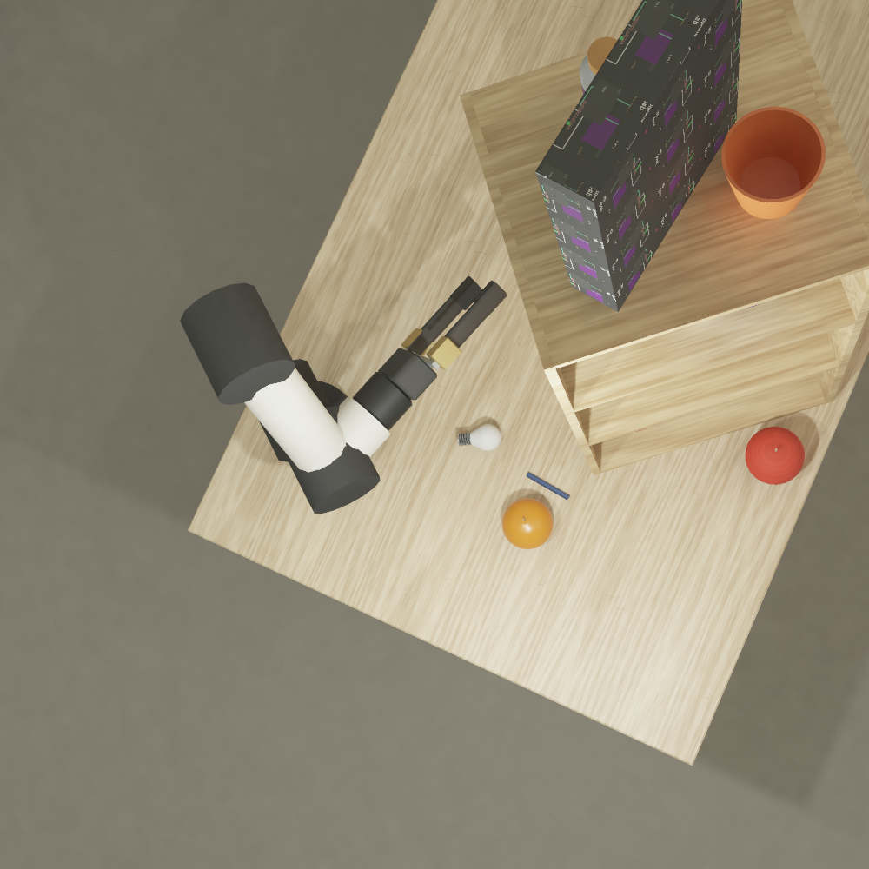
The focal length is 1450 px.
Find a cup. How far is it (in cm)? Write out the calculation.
Location: (772, 160)
Opposite edges: (738, 200), (804, 115)
Size in the image = sqrt((804 - 738)^2 + (200 - 115)^2) = 108 px
True size: about 8.7 cm
Distance from the camera = focal length * true size / size in the image = 1450 * 8.7 / 108 = 116.8 cm
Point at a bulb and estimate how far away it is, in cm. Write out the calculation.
Location: (481, 438)
Opposite edges: (457, 437), (500, 437)
Size in the image = 500 - 457 = 43 px
True size: about 5.6 cm
Distance from the camera = focal length * true size / size in the image = 1450 * 5.6 / 43 = 188.8 cm
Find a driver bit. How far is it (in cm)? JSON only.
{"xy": [547, 486], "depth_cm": 182.1}
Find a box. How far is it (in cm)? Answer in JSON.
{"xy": [641, 141], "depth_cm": 102.1}
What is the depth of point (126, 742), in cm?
272.2
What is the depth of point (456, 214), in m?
1.918
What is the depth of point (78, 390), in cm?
287.5
